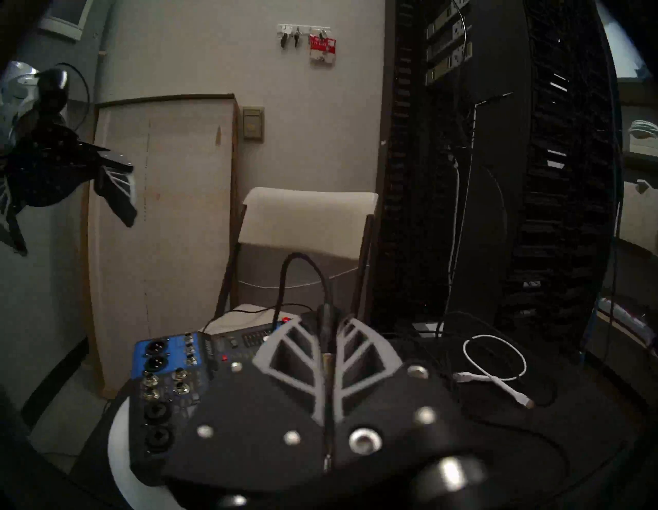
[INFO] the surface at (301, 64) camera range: 94.0 cm
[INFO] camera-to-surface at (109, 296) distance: 88.7 cm
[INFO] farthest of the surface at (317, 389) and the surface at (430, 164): the surface at (430, 164)
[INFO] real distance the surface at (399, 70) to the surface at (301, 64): 38.9 cm
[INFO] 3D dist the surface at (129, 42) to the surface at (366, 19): 103.0 cm
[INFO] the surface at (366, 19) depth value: 90.8 cm
